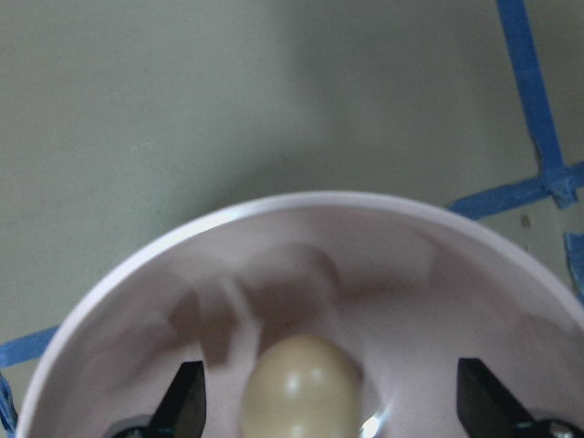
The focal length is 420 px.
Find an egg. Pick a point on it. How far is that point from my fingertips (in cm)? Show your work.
Where the fingertips would meet: pixel (327, 371), depth ≈ 16.0 cm
Egg: pixel (301, 389), depth ≈ 14.2 cm
Ahead = object depth − fingertip depth = 14.2 − 16.0 = -1.8 cm
Right of the fingertips ≈ -1.0 cm
Down from the fingertips ≈ -0.1 cm
Total distance = √(ahead² + right² + down²) = √((-1.8)² + (-1.0)² + (-0.1)²) = 2.1 cm
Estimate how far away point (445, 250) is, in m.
0.159
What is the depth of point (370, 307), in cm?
16.1
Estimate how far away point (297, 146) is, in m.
0.160
